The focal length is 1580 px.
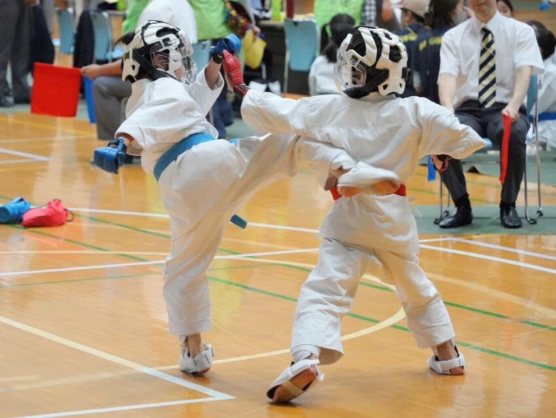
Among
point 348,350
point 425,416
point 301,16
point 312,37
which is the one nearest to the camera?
point 425,416

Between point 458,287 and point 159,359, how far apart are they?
2.32 m

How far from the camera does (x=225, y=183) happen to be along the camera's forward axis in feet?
18.6

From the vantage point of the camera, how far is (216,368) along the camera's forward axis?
6.00 meters

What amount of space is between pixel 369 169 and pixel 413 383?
40.4 inches

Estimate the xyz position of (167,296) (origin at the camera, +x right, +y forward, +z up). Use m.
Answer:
(-0.41, 5.83, -0.32)

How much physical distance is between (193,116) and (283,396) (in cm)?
117

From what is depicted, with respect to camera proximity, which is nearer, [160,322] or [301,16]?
[160,322]

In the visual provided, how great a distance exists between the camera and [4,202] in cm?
1124

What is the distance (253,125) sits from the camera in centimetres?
563

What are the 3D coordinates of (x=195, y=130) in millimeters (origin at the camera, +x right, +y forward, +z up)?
(-303, 5838, 291)

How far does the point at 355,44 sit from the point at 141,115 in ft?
2.58

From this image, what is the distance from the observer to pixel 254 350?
249 inches

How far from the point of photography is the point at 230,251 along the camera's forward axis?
30.3 ft

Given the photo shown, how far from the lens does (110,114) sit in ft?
47.3

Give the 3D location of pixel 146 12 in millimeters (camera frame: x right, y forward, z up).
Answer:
(-1115, 13389, 1657)

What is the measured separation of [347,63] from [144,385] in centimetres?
135

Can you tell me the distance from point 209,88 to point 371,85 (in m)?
0.92

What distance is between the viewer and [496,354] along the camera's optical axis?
6294 mm

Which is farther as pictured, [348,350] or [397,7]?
[397,7]

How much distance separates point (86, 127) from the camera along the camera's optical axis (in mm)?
17891

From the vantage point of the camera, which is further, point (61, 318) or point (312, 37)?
point (312, 37)

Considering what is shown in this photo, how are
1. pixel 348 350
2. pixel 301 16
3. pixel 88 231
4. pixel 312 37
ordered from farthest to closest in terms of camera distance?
pixel 301 16
pixel 312 37
pixel 88 231
pixel 348 350
